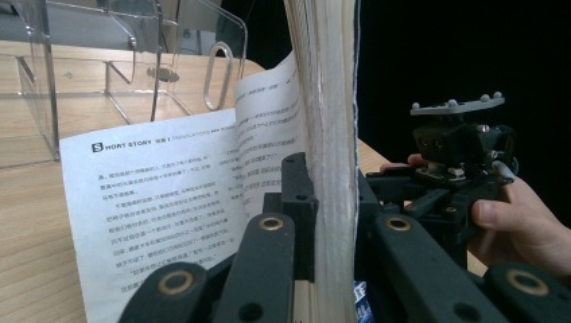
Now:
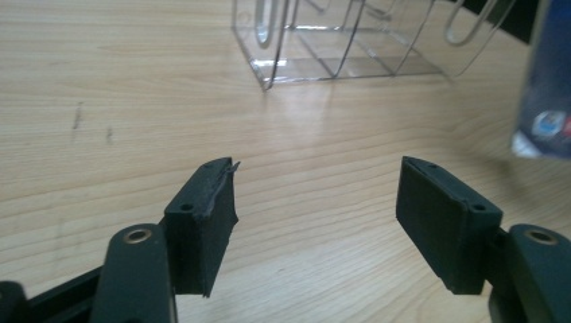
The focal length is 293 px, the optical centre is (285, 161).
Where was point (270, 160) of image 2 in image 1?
out of view
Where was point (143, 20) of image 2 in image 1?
out of view
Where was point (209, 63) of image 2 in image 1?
out of view
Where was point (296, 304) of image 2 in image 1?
out of view
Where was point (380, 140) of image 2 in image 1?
hidden
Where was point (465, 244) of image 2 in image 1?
on the gripper
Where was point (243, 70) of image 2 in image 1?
out of view
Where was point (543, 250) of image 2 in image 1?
on the gripper
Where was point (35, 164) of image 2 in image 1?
out of view
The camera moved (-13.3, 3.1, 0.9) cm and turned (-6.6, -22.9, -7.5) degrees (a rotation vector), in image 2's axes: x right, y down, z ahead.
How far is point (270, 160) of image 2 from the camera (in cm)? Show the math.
Same point in image 1: out of view, so can't triangulate
Depth ≈ 21.1 cm
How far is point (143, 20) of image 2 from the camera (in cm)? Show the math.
Same point in image 1: out of view, so can't triangulate
Depth ≈ 31.0 cm
